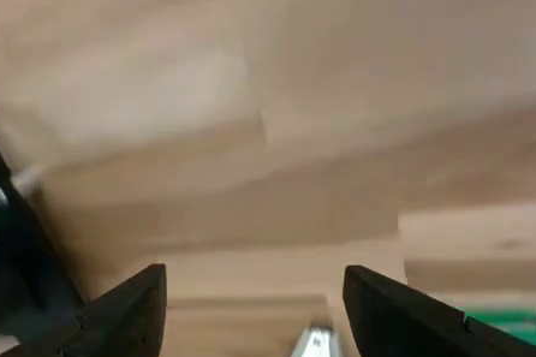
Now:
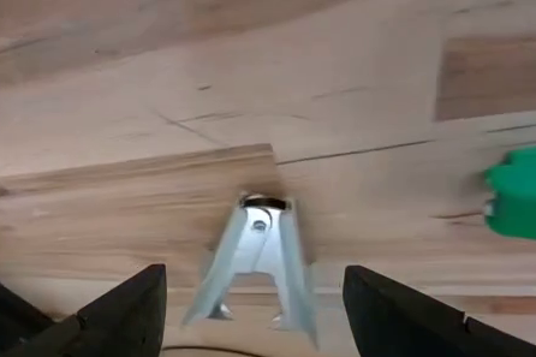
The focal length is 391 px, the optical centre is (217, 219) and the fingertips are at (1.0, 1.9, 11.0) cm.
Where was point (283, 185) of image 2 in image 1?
[331, 320]
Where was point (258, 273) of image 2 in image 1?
out of view
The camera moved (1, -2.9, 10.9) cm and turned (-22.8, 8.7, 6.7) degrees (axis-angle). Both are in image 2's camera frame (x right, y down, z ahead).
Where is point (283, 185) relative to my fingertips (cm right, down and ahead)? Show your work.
Same point in image 1: (331, 320)
Lens distortion: small, but the shift is too small to rely on once the turn is undone
Depth ≈ 12.6 cm
Right of the camera = (x − centre x) × depth / focal length = (283 − 217) × 12.6 / 391 = 2.1 cm
Down from the camera = (y − centre y) × depth / focal length = (185 − 219) × 12.6 / 391 = -1.1 cm
Offset = (right, down, depth) − fingertips = (2.1, -1.1, 12.6) − (1.0, 1.9, 11.0) = (1.1, -3.0, 1.6) cm
Between the fingers? no
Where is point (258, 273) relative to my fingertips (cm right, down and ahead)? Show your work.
Same point in image 1: out of view, so can't triangulate
Depth ≈ 17.2 cm
Right of the camera = (x − centre x) × depth / focal length = (258 − 217) × 17.2 / 391 = 1.8 cm
Down from the camera = (y − centre y) × depth / focal length = (273 − 219) × 17.2 / 391 = 2.4 cm
Offset = (right, down, depth) − fingertips = (1.8, 2.4, 17.2) − (1.0, 1.9, 11.0) = (0.8, 0.5, 6.2) cm
Between the fingers? no
